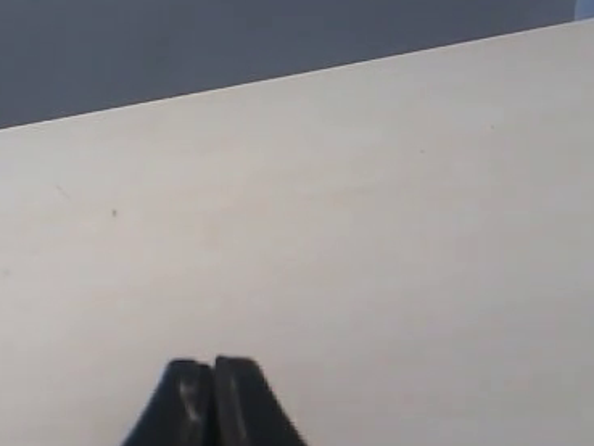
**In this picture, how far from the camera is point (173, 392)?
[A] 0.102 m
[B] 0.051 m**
A

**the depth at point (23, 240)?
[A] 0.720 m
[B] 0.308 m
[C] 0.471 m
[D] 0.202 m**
C

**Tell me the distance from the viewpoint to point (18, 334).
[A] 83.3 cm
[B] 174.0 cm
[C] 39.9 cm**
C

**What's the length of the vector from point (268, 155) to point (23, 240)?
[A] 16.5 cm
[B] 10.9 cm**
A

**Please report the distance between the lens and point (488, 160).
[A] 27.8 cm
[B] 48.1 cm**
B

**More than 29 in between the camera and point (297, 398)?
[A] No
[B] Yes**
A

